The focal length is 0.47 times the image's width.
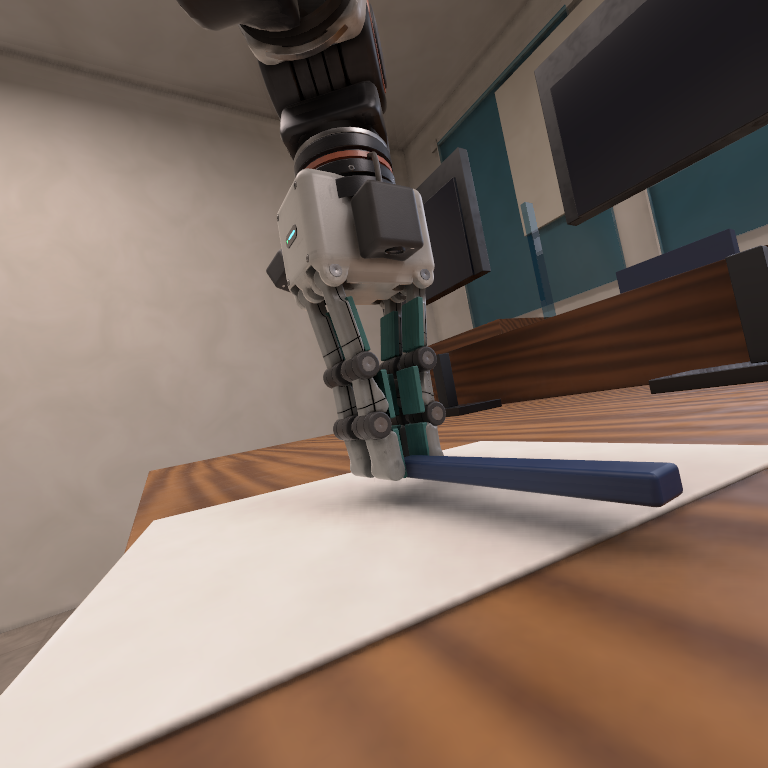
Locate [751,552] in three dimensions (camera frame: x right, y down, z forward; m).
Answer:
(0.102, 0.047, 0.105)

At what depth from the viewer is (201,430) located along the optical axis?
8.697ft

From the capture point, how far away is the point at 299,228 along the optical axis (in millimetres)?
211

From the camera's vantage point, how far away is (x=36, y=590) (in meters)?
2.111

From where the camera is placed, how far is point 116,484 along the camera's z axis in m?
2.363

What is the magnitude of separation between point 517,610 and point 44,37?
12.556ft

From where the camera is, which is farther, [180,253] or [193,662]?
[180,253]

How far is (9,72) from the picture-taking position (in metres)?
2.393

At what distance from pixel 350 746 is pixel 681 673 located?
2.41 inches

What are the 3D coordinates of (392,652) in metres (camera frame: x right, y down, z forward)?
(0.002, 0.064, 0.090)

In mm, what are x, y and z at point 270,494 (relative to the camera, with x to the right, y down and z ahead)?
(-96, 93, 320)

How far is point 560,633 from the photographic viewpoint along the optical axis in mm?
86

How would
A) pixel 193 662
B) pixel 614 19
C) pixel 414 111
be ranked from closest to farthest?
pixel 193 662 < pixel 614 19 < pixel 414 111

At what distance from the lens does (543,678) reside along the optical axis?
0.074 m

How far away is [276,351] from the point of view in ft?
9.865

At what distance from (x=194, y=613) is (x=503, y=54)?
390.3 cm

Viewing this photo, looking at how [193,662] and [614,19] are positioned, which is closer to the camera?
[193,662]

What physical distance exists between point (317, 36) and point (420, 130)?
4264 mm

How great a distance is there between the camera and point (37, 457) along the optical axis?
2195mm

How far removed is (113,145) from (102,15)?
68.9 cm

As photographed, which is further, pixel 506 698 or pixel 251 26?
pixel 251 26

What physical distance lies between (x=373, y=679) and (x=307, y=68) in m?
0.295

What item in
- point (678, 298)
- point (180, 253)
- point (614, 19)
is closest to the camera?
point (614, 19)
